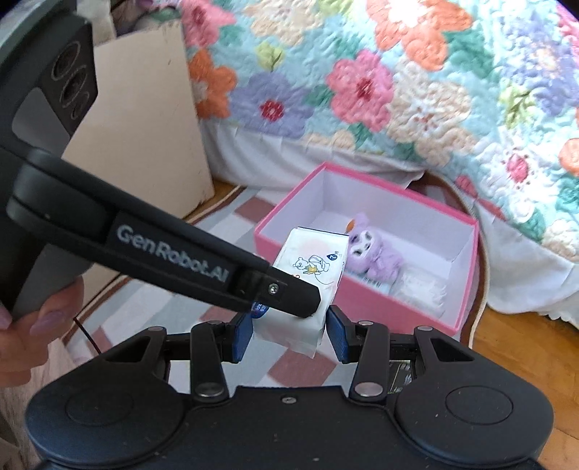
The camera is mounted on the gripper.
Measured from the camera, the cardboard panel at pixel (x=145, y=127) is 0.36 m away.
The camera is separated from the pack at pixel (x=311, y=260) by 0.15 m.
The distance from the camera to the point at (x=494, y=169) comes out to 0.27 m.
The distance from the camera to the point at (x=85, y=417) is 0.04 m.
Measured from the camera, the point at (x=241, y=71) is 0.40 m away.
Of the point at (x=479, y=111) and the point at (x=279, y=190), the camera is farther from the point at (x=279, y=190).
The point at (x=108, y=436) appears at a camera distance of 0.04 m.
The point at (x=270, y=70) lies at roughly 0.40 m from the camera.
